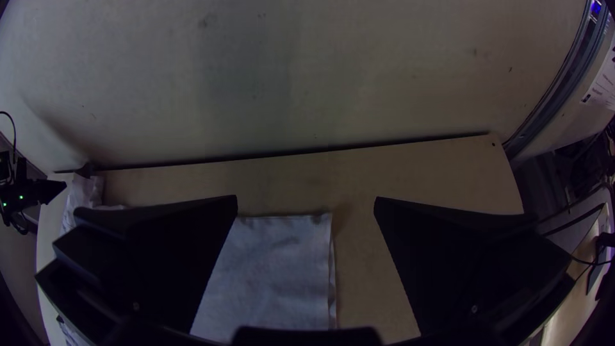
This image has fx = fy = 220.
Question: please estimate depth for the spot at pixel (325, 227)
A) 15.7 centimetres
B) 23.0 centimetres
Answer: B

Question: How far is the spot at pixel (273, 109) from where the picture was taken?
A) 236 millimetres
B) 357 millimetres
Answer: A

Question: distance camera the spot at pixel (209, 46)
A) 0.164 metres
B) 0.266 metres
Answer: A

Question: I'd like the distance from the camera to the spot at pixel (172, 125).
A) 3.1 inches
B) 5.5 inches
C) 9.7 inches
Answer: C

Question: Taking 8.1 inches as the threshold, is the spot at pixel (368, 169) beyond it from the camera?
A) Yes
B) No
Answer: A

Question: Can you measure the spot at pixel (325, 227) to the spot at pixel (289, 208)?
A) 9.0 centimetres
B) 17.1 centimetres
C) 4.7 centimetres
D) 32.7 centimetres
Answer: C

